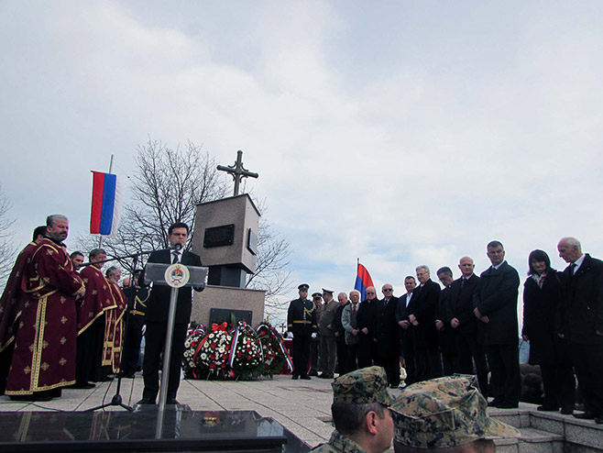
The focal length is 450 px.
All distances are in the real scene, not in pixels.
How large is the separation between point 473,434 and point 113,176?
27.9 feet

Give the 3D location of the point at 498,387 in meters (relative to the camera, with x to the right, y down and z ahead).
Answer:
(2.31, 1.89, 5.34)

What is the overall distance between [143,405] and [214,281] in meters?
7.52

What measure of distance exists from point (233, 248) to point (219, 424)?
28.0ft

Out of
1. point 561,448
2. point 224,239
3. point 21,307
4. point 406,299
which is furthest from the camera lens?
point 224,239

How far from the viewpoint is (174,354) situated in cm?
470

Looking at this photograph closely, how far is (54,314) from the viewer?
5.16 m

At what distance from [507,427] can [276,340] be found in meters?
8.26

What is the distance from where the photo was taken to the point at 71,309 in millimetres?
5371

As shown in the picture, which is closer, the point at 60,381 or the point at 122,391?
the point at 60,381

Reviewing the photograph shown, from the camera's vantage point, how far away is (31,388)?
15.8 feet

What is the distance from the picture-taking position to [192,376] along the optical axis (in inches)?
332

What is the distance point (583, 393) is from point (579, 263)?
4.34 ft

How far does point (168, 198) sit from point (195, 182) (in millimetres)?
1453

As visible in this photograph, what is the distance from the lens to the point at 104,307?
270 inches

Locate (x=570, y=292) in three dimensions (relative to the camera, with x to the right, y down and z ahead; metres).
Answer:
(2.82, 0.70, 4.77)

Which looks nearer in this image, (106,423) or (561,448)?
(106,423)

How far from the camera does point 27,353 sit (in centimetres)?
491

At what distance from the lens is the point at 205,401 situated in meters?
5.34

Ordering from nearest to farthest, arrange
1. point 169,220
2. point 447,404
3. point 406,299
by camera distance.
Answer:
point 447,404
point 406,299
point 169,220

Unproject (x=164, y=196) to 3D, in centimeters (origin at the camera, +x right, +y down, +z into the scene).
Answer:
(-611, -133, 2023)

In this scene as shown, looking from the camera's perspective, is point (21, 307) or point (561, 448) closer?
point (561, 448)

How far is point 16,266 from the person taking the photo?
529cm
